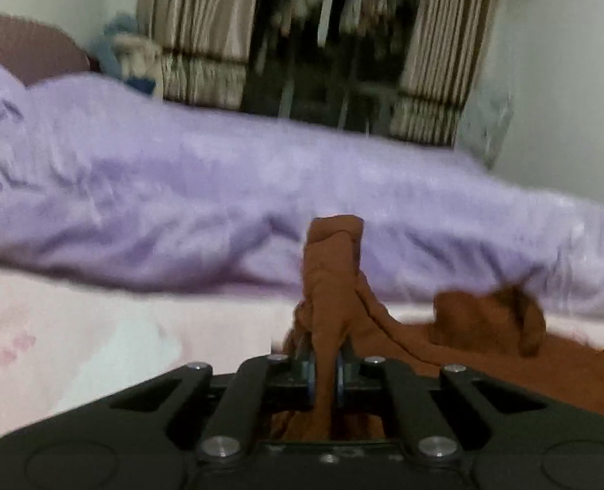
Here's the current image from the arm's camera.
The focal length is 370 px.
How far from pixel (437, 301) is the rust-brown garment at (495, 324)? 6.7 centimeters.
What distance separates the pink bed sheet at (50, 334) from the camera? 28.0 centimeters.
How do the crumpled lilac duvet at (223, 206) and the rust-brown garment at (495, 324) compare, which is closer to the camera? The rust-brown garment.
Distance of the crumpled lilac duvet at (223, 206) relative to the pink bed sheet at (50, 334)? 26.2 centimeters.
Compute the depth of pixel (218, 319) in camera coordinates. 35.8 centimeters.
